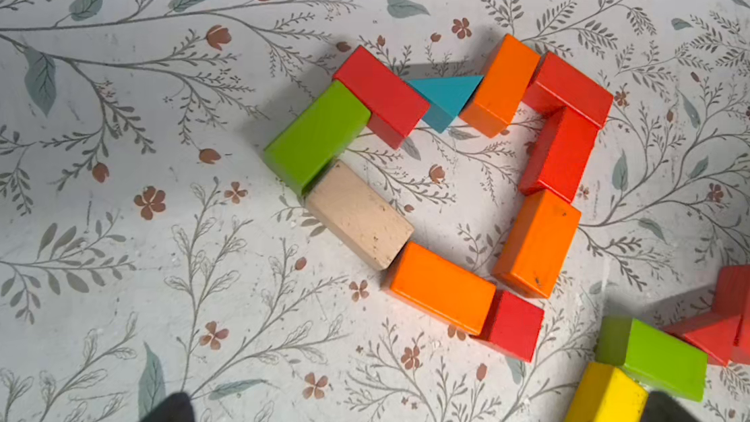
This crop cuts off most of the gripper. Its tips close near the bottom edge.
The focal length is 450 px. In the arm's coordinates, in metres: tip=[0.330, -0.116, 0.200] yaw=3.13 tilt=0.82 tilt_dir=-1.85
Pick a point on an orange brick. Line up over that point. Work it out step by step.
Orange brick: at (534, 251)
Spot straight below the gripper: (330, 350)
Error right in the picture ≈ 0.120 m
Error up in the picture ≈ 0.053 m
Picture right, in the arm's axes = (cos(yaw), sin(yaw)) = (cos(3.13), sin(3.13)) = (-1.000, 0.012)
Picture up, in the arm's axes = (-sin(yaw), cos(yaw)) = (-0.012, -1.000)
Move = error right × picture right + error up × picture up = 0.120 × (-1.000, 0.012) + 0.053 × (-0.012, -1.000) = (-0.121, -0.052) m
New position = tip + move = (0.330, -0.116) + (-0.121, -0.052) = (0.209, -0.168) m
Length of the move = √((-0.121)² + (-0.052)²) = 0.132 m
Lined up already (within 0.02 m)? 0.132 ≥ 0.02, so no
